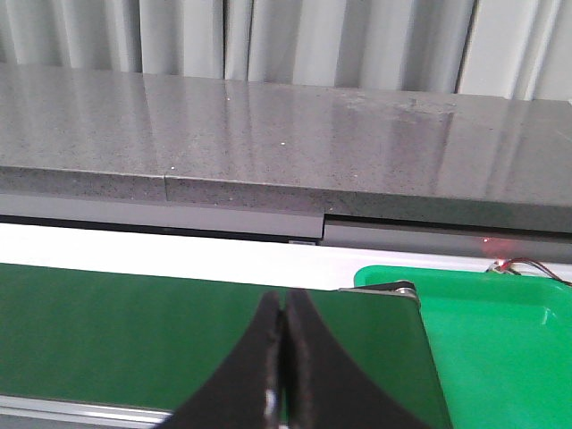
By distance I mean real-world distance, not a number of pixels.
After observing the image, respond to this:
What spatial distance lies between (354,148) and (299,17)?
51.3cm

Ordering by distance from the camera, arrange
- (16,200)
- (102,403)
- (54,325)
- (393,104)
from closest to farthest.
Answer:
(102,403) < (54,325) < (16,200) < (393,104)

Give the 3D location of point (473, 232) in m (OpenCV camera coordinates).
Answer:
(0.266, 0.040, 0.619)

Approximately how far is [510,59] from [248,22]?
0.631m

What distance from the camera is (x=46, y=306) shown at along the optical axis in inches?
15.80

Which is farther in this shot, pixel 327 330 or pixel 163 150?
pixel 163 150

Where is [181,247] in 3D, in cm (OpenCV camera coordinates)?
(-14.1, 6.0, 61.3)

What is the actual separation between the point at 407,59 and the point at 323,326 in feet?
3.614

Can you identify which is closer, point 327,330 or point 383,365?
point 327,330

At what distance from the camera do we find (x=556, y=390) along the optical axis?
1.388 ft

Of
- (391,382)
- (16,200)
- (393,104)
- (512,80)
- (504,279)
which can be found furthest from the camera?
(512,80)

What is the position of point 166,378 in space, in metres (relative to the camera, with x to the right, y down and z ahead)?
(-0.088, 0.132, 0.337)

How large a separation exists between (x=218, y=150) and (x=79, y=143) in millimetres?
216

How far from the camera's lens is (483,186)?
621 millimetres

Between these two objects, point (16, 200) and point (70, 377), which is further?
point (16, 200)

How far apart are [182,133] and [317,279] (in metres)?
0.358

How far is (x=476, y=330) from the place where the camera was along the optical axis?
1.620ft

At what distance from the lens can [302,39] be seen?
43.41 inches

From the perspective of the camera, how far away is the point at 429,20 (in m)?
1.057

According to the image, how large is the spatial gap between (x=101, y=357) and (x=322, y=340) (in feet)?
1.054

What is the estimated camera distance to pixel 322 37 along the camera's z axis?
3.520 ft

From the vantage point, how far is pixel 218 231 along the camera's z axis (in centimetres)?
64.9

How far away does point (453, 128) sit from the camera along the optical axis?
2.816 feet
